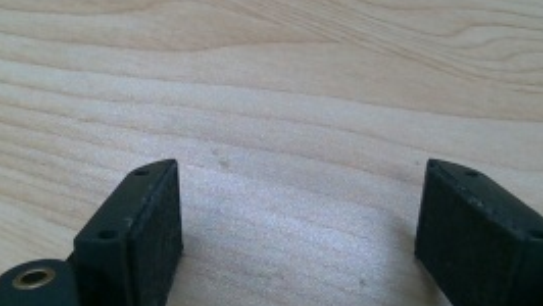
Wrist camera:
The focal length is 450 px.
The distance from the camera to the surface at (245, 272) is 11 cm.
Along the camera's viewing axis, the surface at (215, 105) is 13 cm out.
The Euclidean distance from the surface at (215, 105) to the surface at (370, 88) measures 5 cm.
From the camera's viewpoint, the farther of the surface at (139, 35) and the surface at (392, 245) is the surface at (139, 35).
